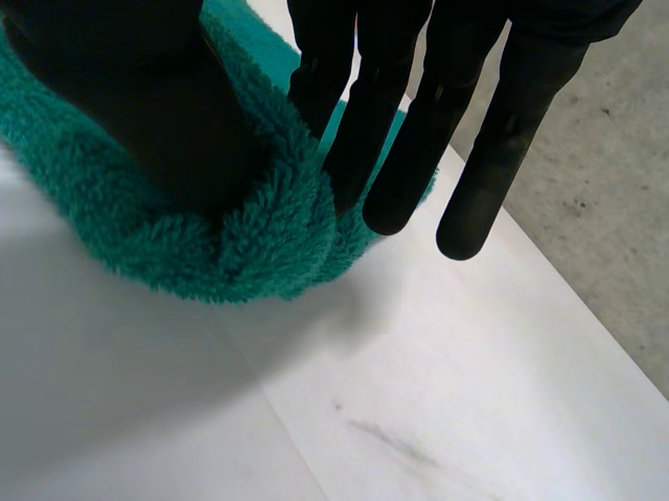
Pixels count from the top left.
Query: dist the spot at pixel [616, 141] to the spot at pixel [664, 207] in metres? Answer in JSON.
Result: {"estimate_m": 0.097}
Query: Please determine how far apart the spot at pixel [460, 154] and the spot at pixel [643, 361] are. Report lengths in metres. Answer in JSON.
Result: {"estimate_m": 0.364}
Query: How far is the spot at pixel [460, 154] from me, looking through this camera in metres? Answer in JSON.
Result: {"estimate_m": 0.610}
